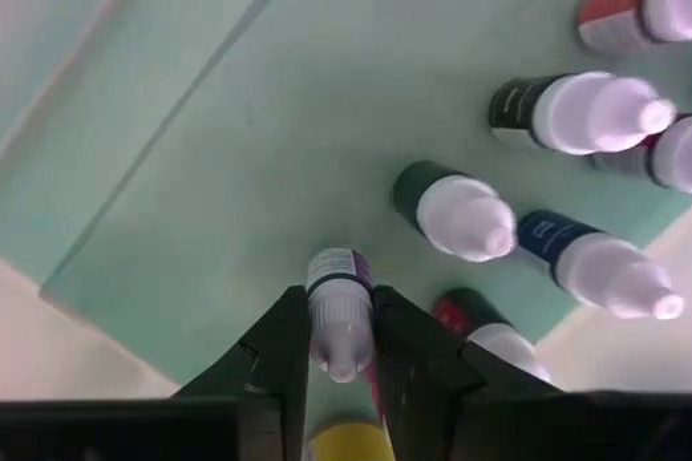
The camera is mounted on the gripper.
Q1. Width of the tiny bottle at pixel [583, 113] please. Answer in cm.
A1. 1.7

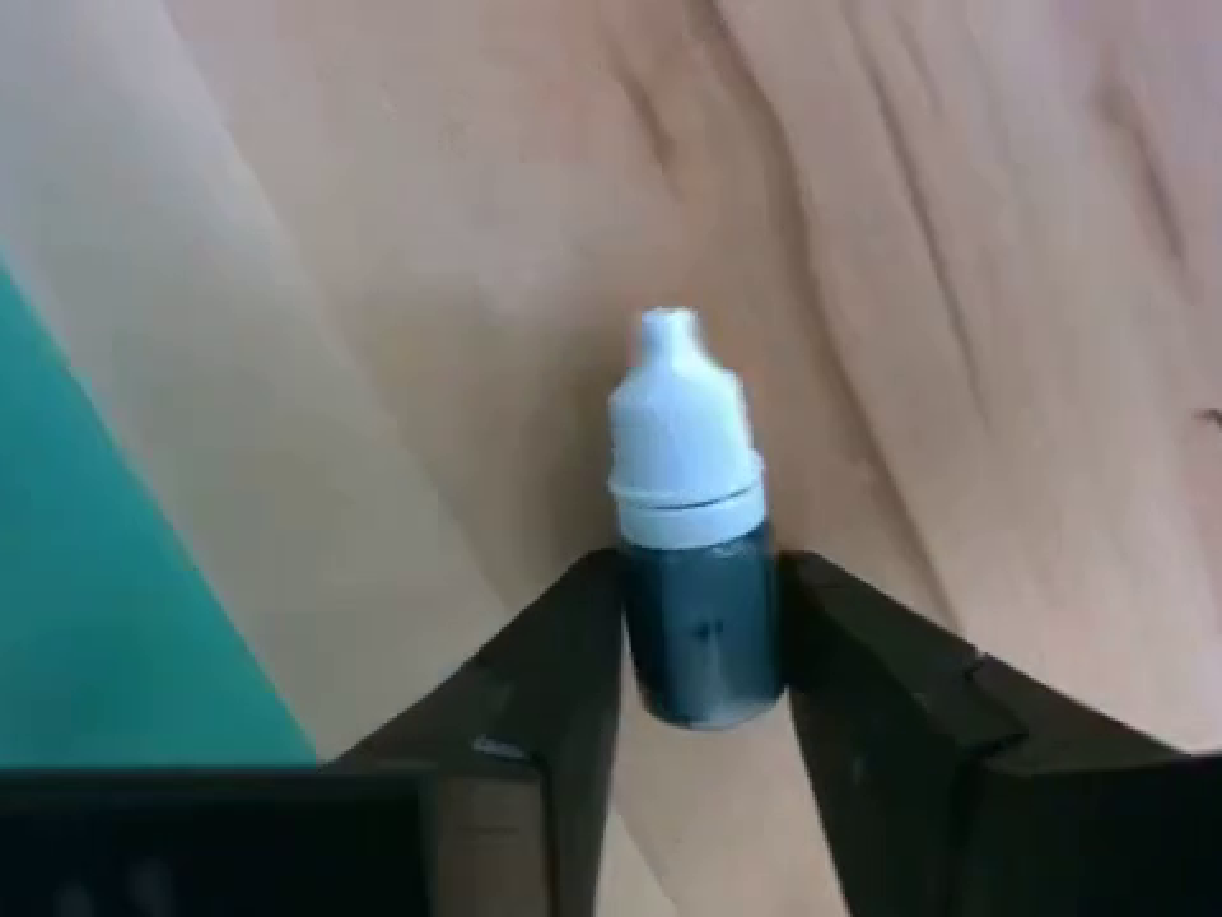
Q2. Width of the white dropper cap at pixel [683, 482] please. Answer in cm.
A2. 1.5

